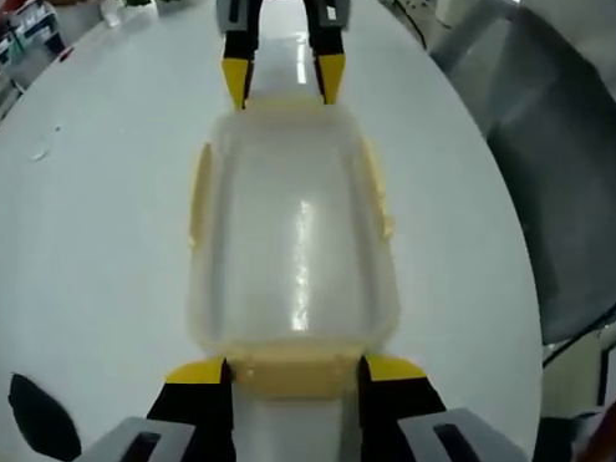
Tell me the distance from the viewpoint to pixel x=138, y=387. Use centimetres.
12.9
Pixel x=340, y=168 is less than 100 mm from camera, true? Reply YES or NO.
NO
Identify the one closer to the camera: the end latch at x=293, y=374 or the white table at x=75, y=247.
end latch
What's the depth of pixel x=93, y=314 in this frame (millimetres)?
148
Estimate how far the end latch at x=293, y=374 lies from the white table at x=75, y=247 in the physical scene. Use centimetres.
22.0
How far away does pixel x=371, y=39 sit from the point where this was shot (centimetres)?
33.7
